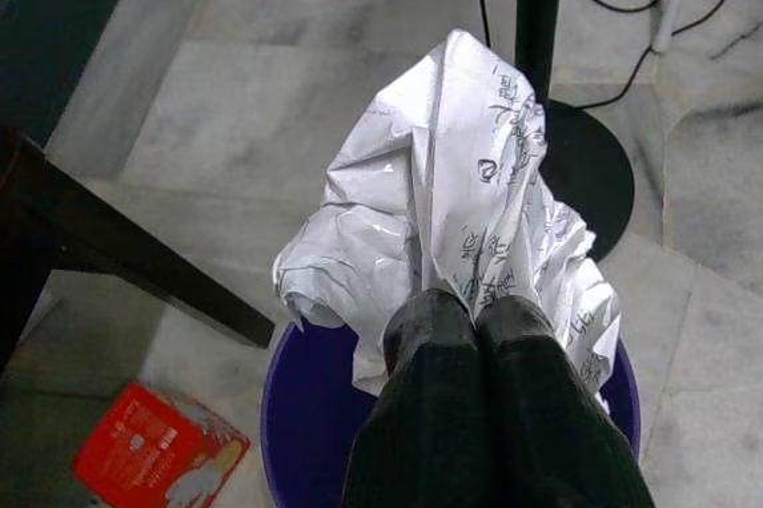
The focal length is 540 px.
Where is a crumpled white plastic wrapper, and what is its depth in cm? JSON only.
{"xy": [448, 232], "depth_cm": 11.7}
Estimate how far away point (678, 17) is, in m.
0.802
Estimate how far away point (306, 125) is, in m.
0.828
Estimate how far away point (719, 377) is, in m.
0.642
